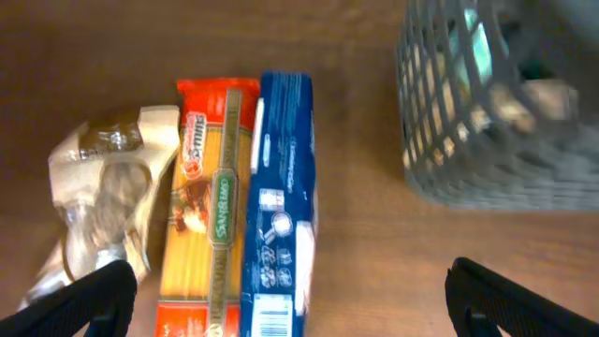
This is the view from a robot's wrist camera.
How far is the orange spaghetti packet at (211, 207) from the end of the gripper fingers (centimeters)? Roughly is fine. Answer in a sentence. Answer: Distance from the claw tips to the orange spaghetti packet at (211, 207) is estimated at 23 cm.
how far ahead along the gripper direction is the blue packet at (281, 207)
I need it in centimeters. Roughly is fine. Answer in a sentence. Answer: The approach depth from the fingertips to the blue packet at (281, 207) is about 16 cm.
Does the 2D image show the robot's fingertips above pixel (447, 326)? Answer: Yes.
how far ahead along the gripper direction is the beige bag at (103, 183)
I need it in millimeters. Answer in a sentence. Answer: The gripper's remaining advance to be level with the beige bag at (103, 183) is 203 mm.
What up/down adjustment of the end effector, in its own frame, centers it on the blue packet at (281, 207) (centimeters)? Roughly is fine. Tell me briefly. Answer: You'd move 8 cm down.
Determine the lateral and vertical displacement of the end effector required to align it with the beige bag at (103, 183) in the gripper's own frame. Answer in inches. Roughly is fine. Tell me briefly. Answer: It's 8 in left and 3 in down.
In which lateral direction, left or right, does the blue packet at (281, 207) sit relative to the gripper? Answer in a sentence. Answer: To center on the blue packet at (281, 207), the arm must translate left.
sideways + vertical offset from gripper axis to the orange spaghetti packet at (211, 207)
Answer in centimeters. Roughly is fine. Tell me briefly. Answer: Go 9 cm left and 10 cm down.
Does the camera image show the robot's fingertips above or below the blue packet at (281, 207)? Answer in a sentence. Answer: The robot's fingertips appear below the blue packet at (281, 207) in the camera image.
